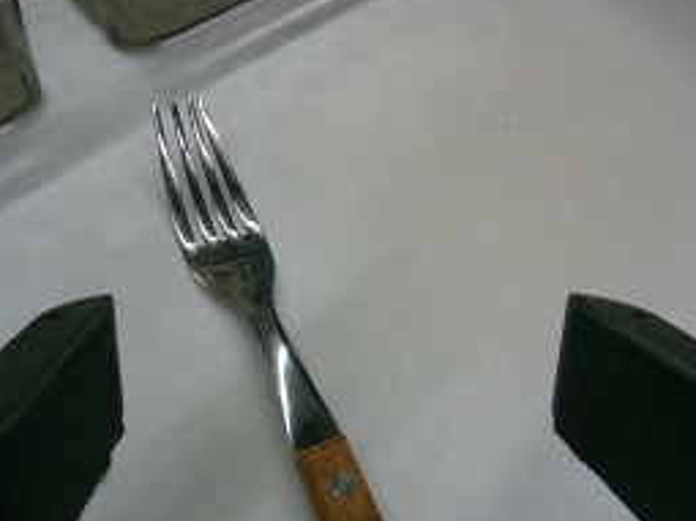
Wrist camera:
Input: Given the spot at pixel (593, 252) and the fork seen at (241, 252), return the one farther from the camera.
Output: The farther one is the spot at pixel (593, 252).
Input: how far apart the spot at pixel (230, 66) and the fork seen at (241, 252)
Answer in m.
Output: My estimate is 0.076 m.
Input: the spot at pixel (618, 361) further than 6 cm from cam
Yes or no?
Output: yes
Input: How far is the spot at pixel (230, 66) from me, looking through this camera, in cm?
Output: The spot at pixel (230, 66) sits about 20.7 cm away.
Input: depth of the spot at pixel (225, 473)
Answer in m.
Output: Looks like 0.140 m.
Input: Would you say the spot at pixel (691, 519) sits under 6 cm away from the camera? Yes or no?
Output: no
